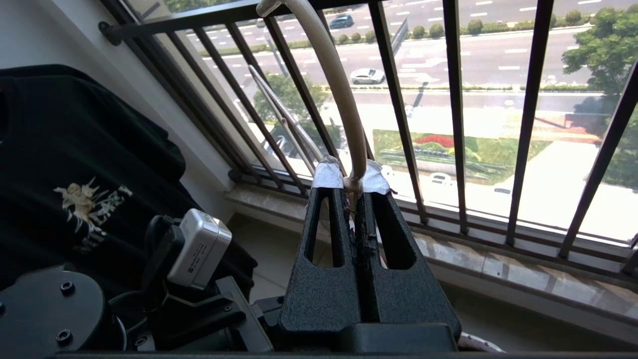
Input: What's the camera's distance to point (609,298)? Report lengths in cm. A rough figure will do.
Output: 81
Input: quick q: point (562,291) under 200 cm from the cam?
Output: yes
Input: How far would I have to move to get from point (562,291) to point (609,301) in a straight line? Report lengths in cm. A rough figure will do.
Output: 9
